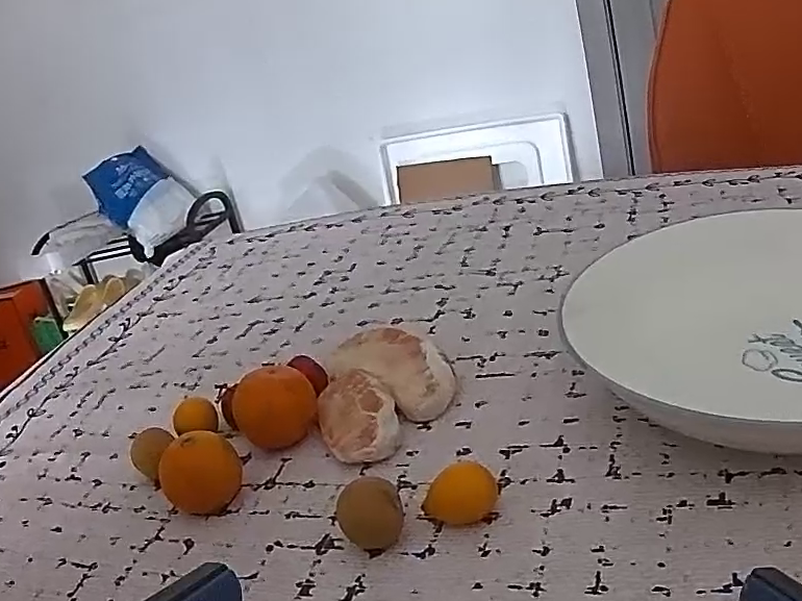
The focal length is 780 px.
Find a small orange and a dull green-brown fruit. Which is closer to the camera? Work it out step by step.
Small orange: pixel (200, 476), depth ≈ 32.3 cm
Dull green-brown fruit: pixel (368, 508), depth ≈ 28.6 cm
Comparison: 28.6 < 32.3
Answer: dull green-brown fruit
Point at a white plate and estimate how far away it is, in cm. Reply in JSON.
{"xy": [755, 330], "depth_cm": 36.6}
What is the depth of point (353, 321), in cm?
46.1
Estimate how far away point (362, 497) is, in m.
0.29
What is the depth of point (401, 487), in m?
0.32
